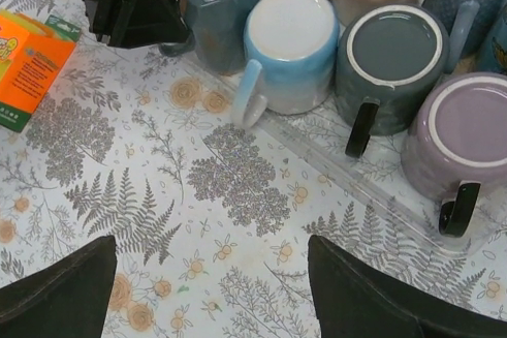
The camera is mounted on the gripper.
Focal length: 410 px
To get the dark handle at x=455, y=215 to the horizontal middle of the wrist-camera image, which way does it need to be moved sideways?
Left
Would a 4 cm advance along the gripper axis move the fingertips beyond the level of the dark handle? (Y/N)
N
